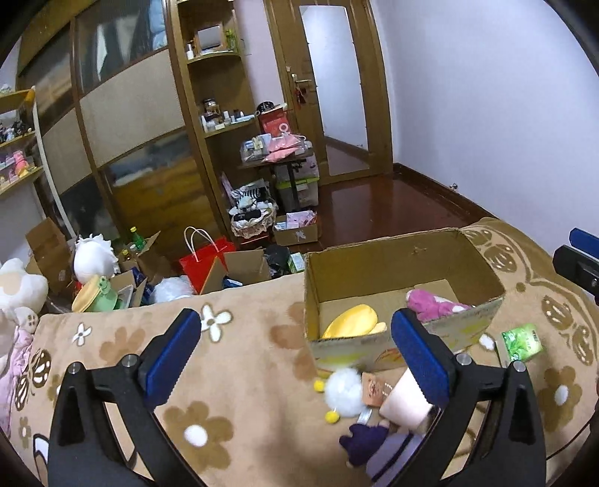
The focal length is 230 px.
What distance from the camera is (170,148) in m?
1.093

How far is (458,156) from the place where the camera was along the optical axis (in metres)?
1.192

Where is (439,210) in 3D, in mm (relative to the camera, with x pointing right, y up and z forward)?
(1020, 245, 1407)

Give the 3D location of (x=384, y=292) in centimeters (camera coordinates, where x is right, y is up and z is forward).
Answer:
(14.6, -7.9, 35.9)

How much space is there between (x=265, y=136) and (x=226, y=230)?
58.1cm

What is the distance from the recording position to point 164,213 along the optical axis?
4.126ft

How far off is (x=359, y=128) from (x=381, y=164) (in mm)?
402

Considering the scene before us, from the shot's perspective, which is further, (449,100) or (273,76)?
(273,76)

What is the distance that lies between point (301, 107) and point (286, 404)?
5.985 feet

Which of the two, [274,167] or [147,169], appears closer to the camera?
[147,169]

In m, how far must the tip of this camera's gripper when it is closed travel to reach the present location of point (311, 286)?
0.181

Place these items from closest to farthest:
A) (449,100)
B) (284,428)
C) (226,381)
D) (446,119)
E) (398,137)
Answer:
(284,428), (226,381), (449,100), (446,119), (398,137)

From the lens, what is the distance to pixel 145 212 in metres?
1.222

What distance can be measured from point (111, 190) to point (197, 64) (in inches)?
35.54

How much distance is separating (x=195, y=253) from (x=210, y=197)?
445mm

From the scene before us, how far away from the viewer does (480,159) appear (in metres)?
1.002

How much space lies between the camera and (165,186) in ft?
3.892

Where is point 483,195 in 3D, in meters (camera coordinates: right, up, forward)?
(1.179, 0.309, 1.078)

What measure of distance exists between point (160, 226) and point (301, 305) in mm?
1281

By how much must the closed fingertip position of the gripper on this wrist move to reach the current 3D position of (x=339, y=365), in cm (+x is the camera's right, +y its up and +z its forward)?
(5.0, -10.3, 10.7)

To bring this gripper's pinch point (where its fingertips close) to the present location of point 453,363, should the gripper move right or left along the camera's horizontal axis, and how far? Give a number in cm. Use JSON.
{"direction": "right", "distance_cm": 5.5}

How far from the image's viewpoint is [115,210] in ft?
3.647

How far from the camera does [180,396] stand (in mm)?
261

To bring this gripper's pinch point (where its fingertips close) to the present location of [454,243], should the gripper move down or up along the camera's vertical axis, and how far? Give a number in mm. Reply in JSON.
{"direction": "up", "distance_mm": 37}

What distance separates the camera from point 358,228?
54.75 inches

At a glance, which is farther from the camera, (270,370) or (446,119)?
(446,119)

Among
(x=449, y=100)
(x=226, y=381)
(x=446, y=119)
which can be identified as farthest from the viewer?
(x=446, y=119)
